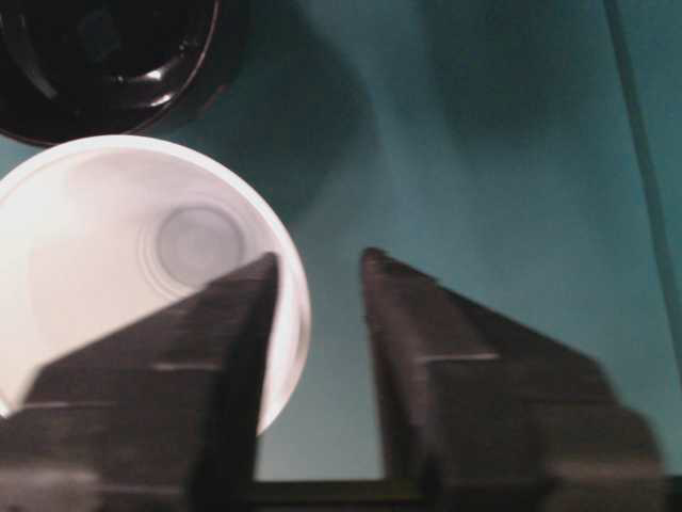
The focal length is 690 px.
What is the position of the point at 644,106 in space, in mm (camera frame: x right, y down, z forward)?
(97, -50, 218)

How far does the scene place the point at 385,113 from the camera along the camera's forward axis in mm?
220

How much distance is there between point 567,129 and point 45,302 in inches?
6.43

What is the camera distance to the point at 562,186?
224mm

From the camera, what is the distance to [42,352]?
18.0cm

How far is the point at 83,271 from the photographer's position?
0.197m

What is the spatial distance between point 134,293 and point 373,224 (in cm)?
8.0

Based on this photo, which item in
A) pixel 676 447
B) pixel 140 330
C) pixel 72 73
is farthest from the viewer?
pixel 676 447

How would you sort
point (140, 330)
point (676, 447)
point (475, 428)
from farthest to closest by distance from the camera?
point (676, 447) → point (140, 330) → point (475, 428)

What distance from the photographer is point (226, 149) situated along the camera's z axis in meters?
0.224

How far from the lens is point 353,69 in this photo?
217mm

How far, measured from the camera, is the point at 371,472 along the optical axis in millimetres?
249

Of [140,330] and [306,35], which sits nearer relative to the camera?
[140,330]

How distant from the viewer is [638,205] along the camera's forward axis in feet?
0.737

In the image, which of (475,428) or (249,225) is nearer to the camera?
(475,428)

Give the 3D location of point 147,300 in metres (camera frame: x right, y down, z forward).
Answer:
(-0.061, 0.011, 0.224)

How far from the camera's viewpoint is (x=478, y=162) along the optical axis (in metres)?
0.223

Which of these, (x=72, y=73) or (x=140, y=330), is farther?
(x=72, y=73)

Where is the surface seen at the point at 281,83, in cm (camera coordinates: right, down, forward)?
(-1.7, -5.7, 21.9)

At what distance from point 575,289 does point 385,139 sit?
8.1cm

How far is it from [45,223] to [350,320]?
0.102 m

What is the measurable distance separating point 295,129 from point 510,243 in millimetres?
80

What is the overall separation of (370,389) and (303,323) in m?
0.077
